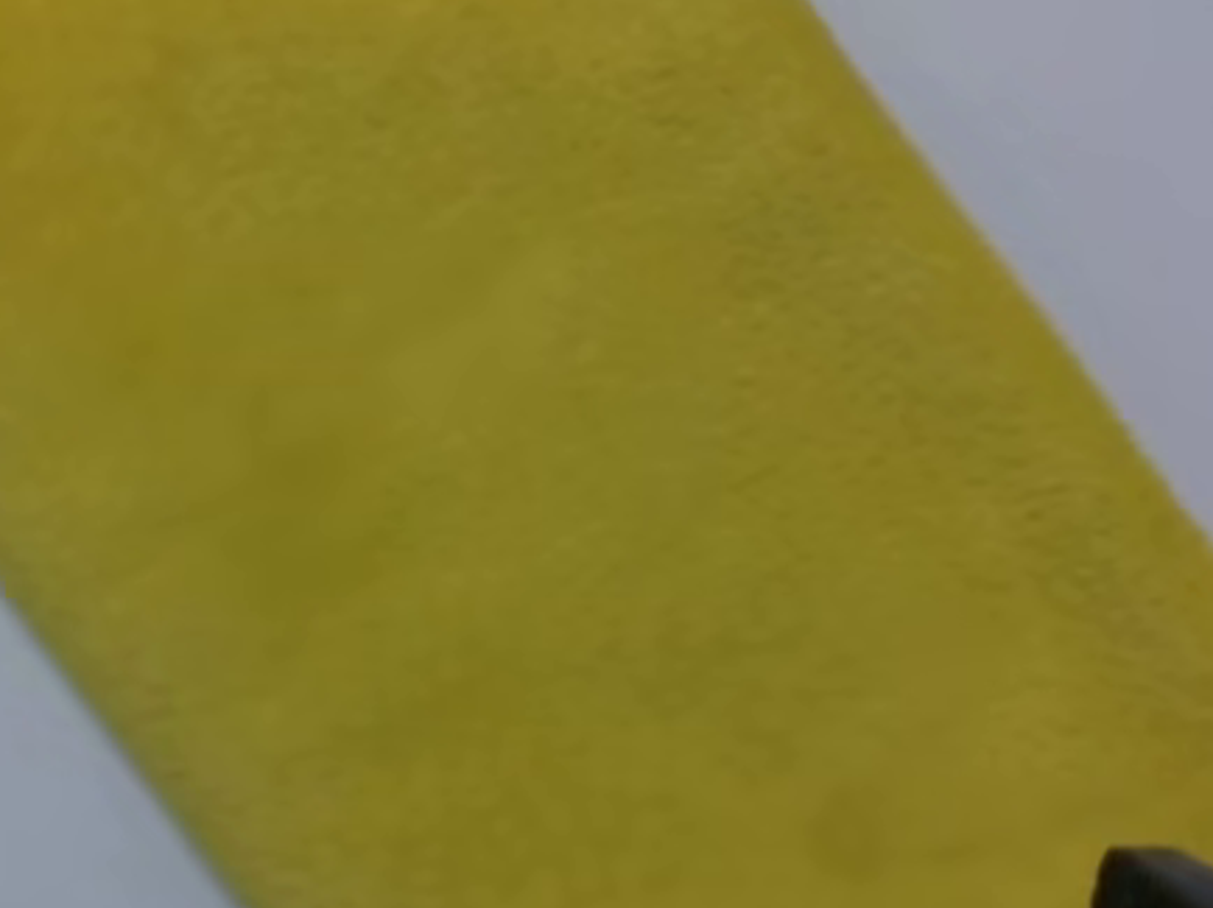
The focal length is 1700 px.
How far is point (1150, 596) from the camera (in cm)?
25.0
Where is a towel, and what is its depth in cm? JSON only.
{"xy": [448, 501], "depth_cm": 24.6}
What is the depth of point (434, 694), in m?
0.246
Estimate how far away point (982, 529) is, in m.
0.250
